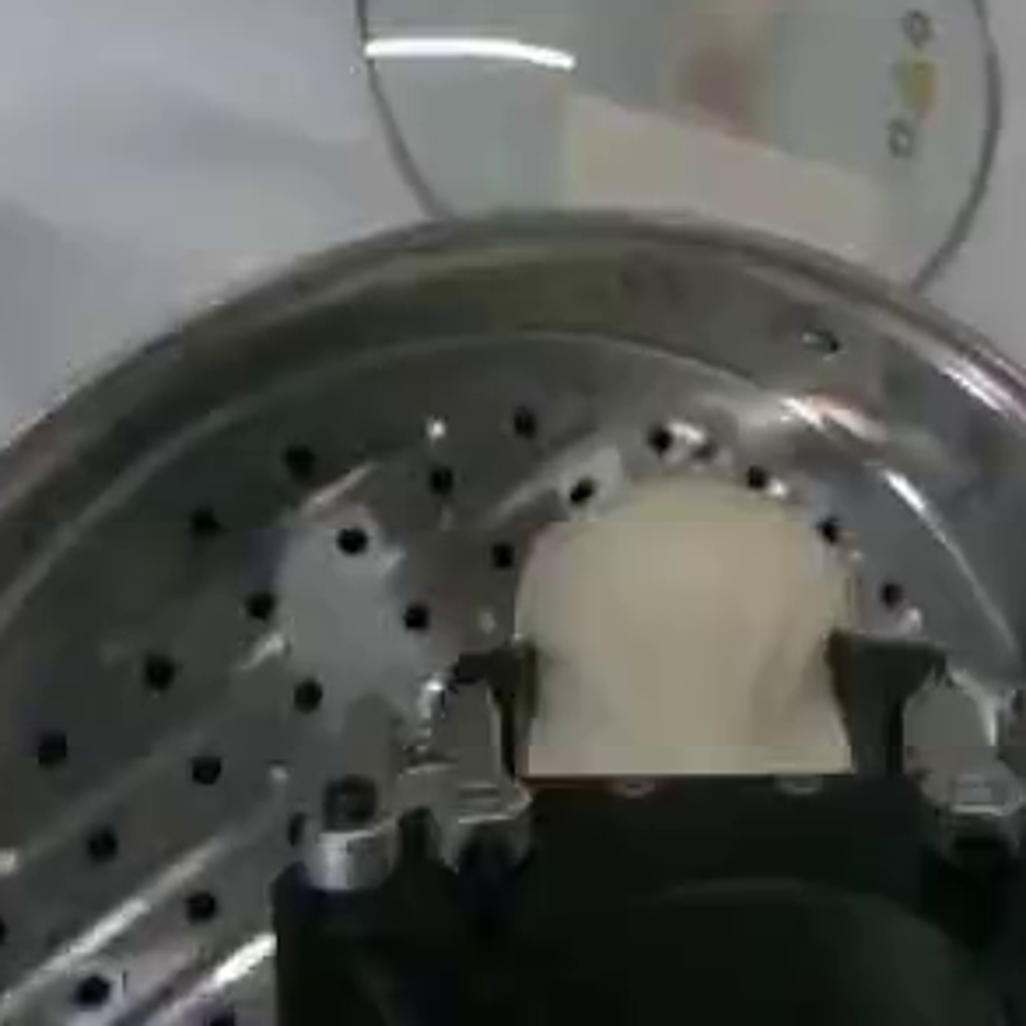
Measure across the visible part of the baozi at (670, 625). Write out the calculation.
Real size ≈ 5.8 cm
Endpoints: (520, 625), (838, 625)
Size in the image = 838 - 520 = 318 px
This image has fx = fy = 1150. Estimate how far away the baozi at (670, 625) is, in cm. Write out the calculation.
Depth = focal length * real size / size in the image = 1150 * 5.8 / 318 = 21.0 cm
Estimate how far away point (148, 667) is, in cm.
24.7
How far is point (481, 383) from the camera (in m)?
0.278
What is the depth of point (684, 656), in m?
0.192
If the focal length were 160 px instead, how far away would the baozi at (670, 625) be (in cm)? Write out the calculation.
Depth = focal length * real size / size in the image = 160 * 5.8 / 318 = 2.9 cm
